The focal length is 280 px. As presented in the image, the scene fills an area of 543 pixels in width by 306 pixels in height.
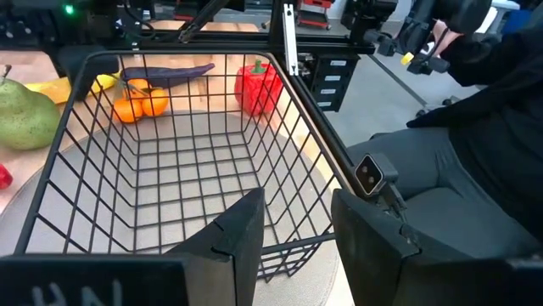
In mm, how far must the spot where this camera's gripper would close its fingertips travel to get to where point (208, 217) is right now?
254

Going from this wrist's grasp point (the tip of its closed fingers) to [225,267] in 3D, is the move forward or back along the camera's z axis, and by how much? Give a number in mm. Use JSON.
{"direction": "back", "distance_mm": 57}

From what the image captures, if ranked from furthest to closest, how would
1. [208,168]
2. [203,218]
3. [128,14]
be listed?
1. [128,14]
2. [208,168]
3. [203,218]

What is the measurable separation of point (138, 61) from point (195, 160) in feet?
0.957

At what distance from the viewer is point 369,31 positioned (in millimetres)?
670

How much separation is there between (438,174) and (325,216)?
0.417m

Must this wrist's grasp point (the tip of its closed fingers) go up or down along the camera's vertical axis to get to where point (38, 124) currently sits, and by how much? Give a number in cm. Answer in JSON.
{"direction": "up", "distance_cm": 5.9}

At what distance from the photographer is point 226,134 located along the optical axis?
0.451m

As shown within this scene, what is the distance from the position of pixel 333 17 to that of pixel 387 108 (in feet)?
5.550

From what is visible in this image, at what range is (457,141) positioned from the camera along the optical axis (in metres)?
0.632

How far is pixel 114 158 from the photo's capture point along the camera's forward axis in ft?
1.255

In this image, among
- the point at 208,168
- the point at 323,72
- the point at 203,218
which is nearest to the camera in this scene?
the point at 203,218

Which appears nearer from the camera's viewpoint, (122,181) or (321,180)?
(122,181)

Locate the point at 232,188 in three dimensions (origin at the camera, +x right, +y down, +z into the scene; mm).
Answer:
(-57, 44, 376)

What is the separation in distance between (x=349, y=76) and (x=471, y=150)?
13.39 inches

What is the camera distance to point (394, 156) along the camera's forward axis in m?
0.653

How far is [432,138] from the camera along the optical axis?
0.661 m

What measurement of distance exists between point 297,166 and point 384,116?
1.575m

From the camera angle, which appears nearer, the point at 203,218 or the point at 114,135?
the point at 203,218

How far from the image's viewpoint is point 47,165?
0.682ft

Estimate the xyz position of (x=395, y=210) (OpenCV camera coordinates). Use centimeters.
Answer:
(15.5, 7.0, 34.9)

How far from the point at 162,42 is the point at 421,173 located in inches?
25.67

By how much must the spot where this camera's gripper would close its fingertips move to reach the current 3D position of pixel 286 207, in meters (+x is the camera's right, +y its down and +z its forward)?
(0.006, 0.048, 0.248)

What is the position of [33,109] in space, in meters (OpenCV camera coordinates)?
(-0.304, -0.059, 0.343)

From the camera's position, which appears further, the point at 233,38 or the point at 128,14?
the point at 233,38

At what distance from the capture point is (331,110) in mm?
813

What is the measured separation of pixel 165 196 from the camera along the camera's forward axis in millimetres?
354
